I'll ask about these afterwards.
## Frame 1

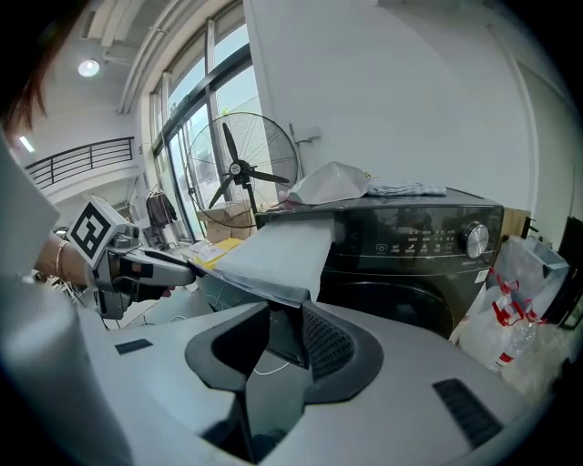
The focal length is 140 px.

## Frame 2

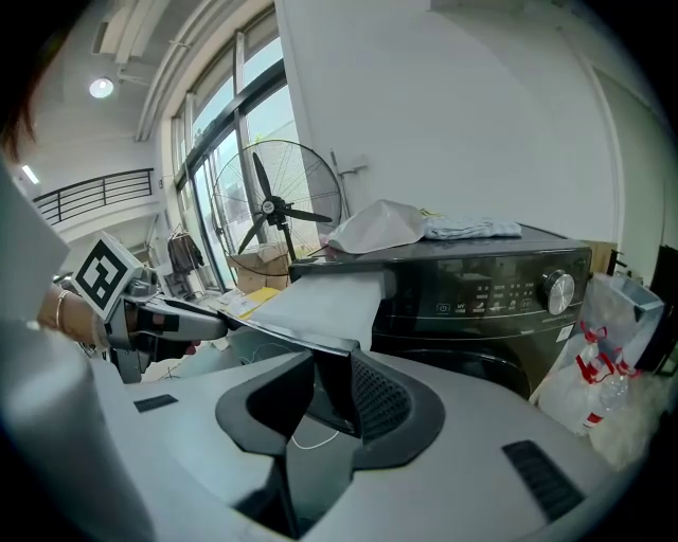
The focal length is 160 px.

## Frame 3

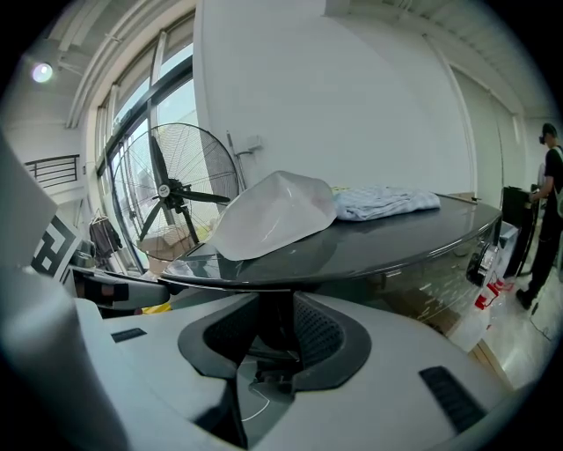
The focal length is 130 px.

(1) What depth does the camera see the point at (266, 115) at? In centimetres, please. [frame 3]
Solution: It's roughly 65.9 centimetres from the lens.
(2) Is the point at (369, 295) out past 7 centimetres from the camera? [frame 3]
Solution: Yes
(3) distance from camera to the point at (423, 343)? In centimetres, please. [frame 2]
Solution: It's 23.0 centimetres away.
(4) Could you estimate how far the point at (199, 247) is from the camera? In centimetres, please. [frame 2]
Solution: 248.8 centimetres from the camera.
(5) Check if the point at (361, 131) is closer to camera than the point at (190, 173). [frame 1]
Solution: Yes
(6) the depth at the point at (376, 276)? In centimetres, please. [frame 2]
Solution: About 24.2 centimetres from the camera.
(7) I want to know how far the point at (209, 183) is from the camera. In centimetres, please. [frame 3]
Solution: It's roughly 68.6 centimetres from the lens.
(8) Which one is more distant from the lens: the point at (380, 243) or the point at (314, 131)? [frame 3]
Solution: Looks like the point at (314, 131).
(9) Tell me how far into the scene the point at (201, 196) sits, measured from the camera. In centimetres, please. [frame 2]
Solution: Depth: 198.0 centimetres.
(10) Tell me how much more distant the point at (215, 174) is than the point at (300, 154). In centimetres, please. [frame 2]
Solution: Something like 94.3 centimetres.
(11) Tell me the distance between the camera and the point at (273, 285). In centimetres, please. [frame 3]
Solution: Estimated at 10.7 centimetres.
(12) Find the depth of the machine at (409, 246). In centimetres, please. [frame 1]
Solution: It's about 19.9 centimetres away.
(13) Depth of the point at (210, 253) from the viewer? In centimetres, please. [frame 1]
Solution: It's 87.0 centimetres away.
